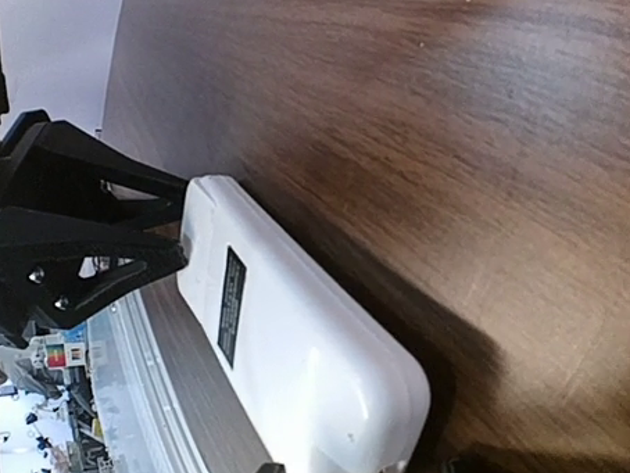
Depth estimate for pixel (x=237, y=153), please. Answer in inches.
~7.2 inches

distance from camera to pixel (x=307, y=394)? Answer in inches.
~4.1 inches

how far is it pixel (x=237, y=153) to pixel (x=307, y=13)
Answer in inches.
~2.5 inches

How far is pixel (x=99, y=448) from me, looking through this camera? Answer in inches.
~121.2 inches

